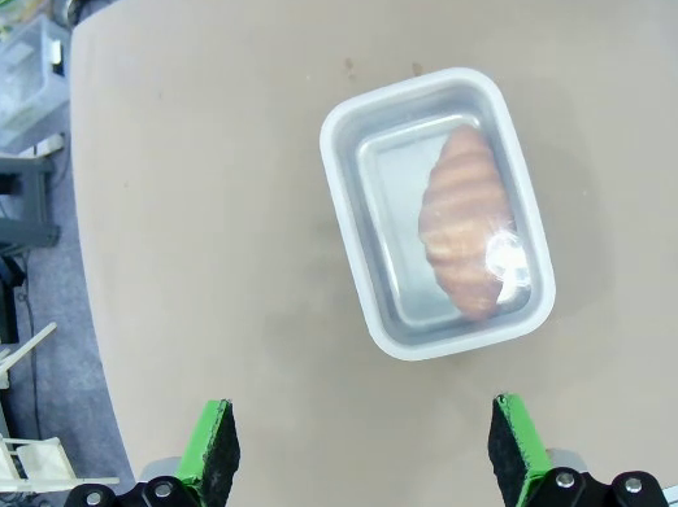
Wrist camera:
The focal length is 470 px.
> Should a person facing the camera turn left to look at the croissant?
yes
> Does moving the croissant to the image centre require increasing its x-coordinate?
no
